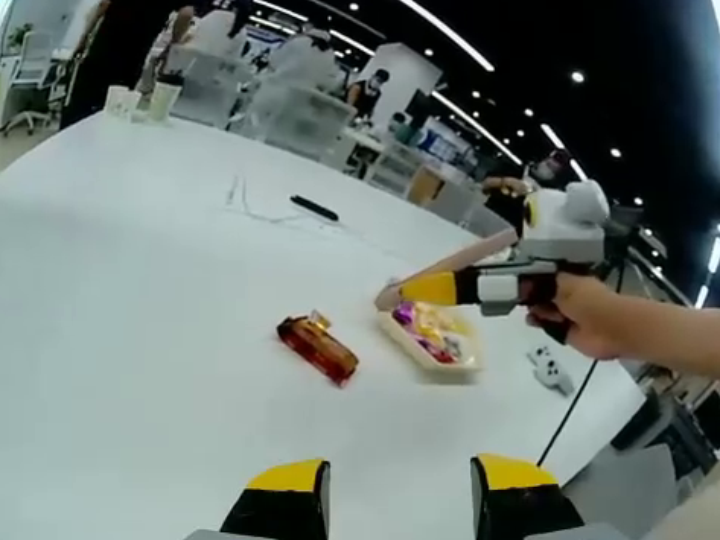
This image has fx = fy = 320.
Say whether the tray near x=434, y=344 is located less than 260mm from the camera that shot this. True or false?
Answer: False.
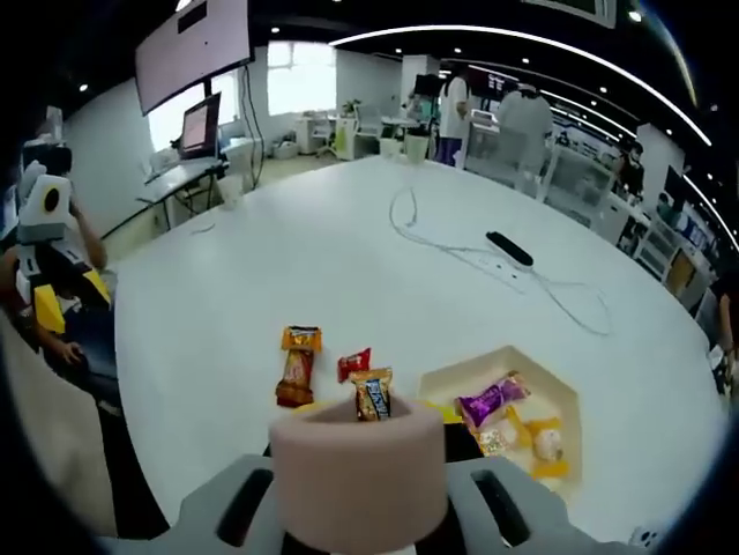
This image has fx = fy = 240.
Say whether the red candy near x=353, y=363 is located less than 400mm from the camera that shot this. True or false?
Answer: True.
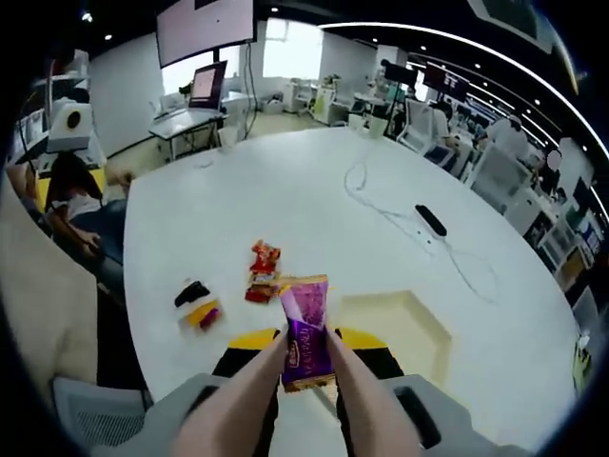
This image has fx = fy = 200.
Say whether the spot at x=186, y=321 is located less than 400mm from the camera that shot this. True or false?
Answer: True.
